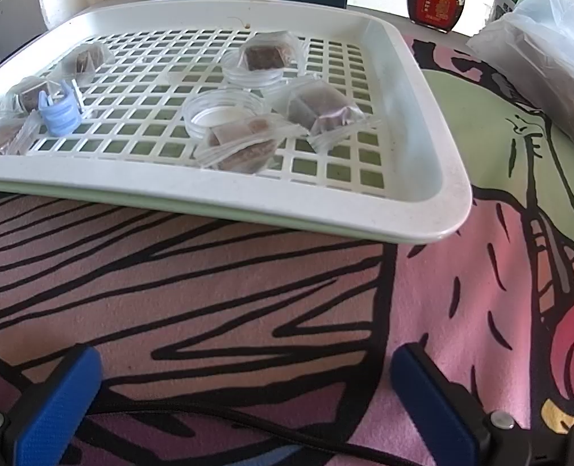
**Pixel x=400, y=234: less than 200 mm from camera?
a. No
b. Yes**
b

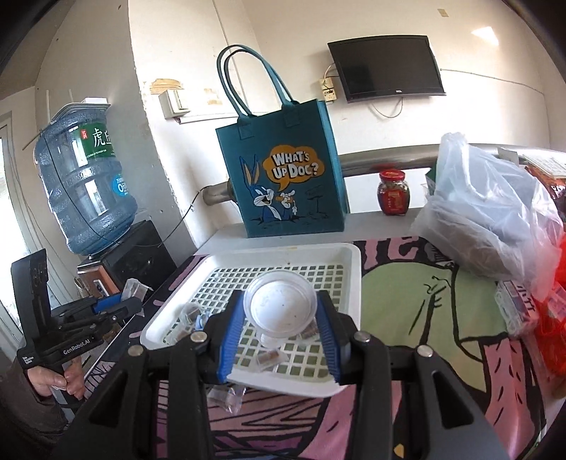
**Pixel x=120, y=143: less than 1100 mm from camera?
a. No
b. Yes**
b

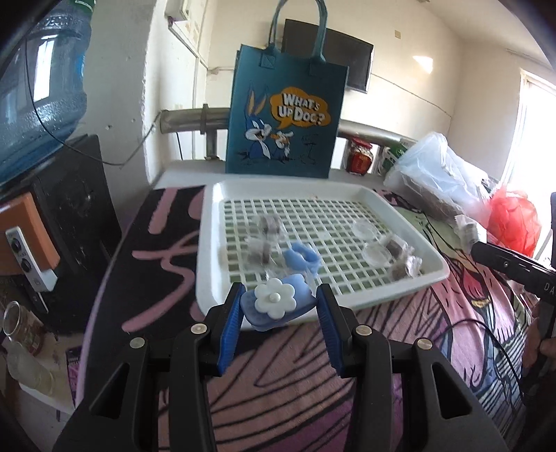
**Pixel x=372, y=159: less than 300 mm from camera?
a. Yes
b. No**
b

